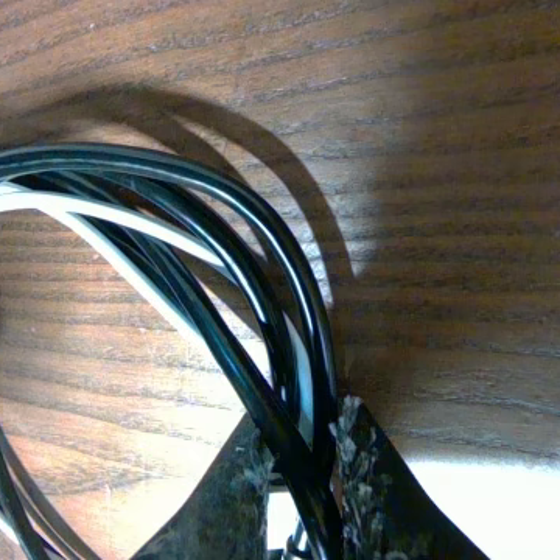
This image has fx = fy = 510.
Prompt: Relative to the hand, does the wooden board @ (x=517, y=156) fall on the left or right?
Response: right

